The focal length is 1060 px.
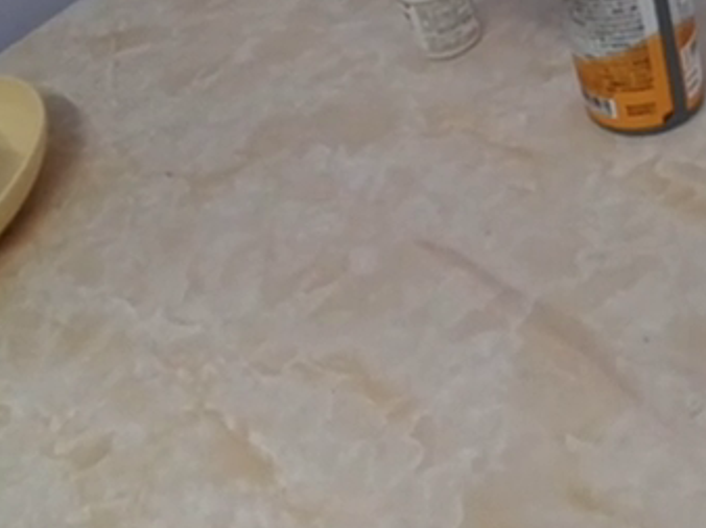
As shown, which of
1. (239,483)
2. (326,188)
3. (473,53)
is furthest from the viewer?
(473,53)

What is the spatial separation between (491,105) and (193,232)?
15.0cm

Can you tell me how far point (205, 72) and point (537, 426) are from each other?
0.330 metres

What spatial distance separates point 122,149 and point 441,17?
0.611 ft

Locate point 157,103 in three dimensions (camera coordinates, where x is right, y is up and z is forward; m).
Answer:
(-0.109, 0.090, 0.591)

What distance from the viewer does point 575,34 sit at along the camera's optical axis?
0.417 metres

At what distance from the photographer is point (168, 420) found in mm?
412

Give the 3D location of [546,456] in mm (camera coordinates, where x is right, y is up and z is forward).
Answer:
(63, -63, 343)

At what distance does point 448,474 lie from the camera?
351mm

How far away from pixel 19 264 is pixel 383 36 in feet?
0.727

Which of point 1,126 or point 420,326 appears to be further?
point 1,126

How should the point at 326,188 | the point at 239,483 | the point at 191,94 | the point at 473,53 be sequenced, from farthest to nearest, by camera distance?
1. the point at 191,94
2. the point at 473,53
3. the point at 326,188
4. the point at 239,483

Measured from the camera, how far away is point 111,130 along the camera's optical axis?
587 millimetres

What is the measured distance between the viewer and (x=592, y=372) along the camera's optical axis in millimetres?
360

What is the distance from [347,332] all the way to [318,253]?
0.051 meters

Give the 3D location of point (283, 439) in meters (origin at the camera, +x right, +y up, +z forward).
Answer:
(-0.026, -0.064, 0.386)

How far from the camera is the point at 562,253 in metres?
0.405

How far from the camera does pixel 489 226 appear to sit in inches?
16.88

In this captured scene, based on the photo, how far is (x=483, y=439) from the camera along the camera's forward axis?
1.168 ft

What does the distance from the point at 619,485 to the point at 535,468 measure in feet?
0.095

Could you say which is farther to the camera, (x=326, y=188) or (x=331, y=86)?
(x=331, y=86)

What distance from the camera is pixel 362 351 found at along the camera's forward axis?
404mm
